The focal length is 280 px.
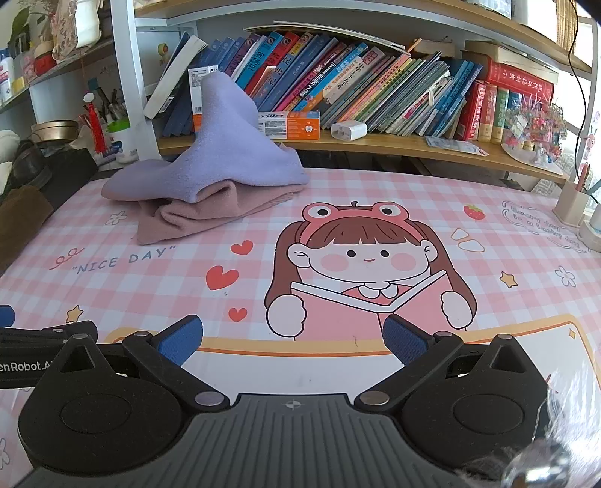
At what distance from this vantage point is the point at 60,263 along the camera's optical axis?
0.296 meters

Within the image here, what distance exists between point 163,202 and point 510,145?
65.4 centimetres

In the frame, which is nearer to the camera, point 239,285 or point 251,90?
point 239,285

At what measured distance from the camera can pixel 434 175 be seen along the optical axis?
1.813ft

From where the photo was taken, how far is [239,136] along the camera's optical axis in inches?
11.47

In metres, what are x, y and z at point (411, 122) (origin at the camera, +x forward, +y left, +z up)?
(0.464, -0.232, 0.246)

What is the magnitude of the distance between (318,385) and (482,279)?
0.210m

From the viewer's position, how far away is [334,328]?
224 mm

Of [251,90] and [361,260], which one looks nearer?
[361,260]

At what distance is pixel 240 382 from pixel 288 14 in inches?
27.69

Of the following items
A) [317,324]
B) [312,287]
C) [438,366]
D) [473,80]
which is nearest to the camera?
[438,366]

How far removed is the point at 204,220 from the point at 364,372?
239 mm

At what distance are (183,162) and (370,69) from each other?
1.255 feet

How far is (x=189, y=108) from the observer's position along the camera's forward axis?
484mm

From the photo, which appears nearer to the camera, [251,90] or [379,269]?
[379,269]

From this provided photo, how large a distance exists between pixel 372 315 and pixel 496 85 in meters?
0.568

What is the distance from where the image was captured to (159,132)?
501 mm

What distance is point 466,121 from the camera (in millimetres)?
435

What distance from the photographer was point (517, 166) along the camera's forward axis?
41.3cm

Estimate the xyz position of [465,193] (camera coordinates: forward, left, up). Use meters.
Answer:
(0.391, -0.286, 0.093)

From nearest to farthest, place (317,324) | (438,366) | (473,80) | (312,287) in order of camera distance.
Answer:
(438,366) < (317,324) < (312,287) < (473,80)

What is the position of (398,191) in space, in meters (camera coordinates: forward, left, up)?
(0.395, -0.162, 0.089)

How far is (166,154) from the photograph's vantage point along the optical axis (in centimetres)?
48.8
